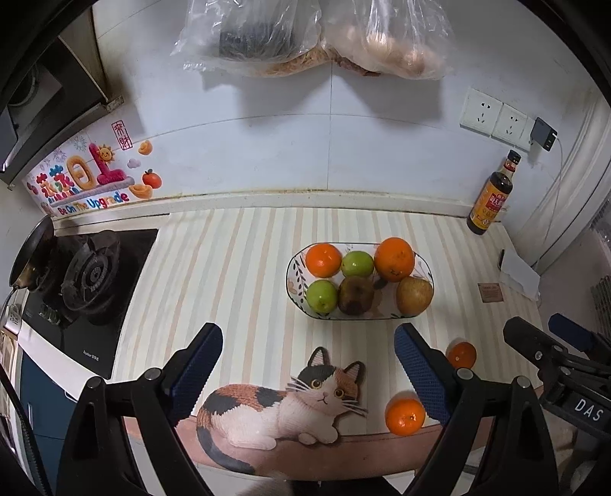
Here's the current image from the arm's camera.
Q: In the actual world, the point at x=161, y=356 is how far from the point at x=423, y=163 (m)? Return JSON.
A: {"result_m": 0.665}
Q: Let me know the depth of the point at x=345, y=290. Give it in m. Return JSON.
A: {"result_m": 0.353}
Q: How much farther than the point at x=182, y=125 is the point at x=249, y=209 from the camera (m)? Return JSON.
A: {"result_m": 0.184}
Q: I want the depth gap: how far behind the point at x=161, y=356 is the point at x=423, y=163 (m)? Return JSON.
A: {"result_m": 0.085}
